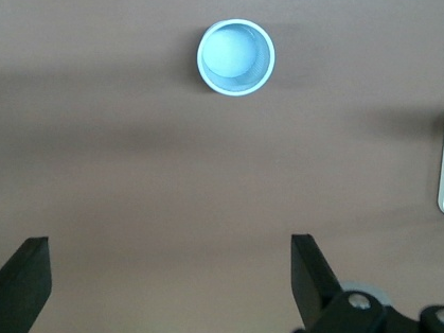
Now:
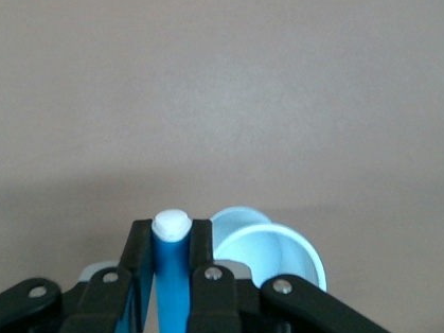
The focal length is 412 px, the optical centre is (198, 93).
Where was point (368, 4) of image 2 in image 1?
out of view
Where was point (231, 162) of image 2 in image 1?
out of view
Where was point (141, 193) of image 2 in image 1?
[168, 1]
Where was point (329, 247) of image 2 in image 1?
[293, 49]
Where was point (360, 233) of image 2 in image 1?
[316, 42]
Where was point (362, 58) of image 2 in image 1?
out of view
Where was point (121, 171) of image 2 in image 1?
out of view
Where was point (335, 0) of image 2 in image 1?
out of view
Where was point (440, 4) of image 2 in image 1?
out of view
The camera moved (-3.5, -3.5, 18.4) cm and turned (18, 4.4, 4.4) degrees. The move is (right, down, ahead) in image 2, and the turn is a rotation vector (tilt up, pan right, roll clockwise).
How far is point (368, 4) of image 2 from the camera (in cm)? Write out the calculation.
Same point in image 1: out of view, so can't triangulate
Depth: about 41.7 cm
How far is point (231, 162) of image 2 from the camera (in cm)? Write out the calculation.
Same point in image 1: out of view, so can't triangulate
Depth: about 39.2 cm
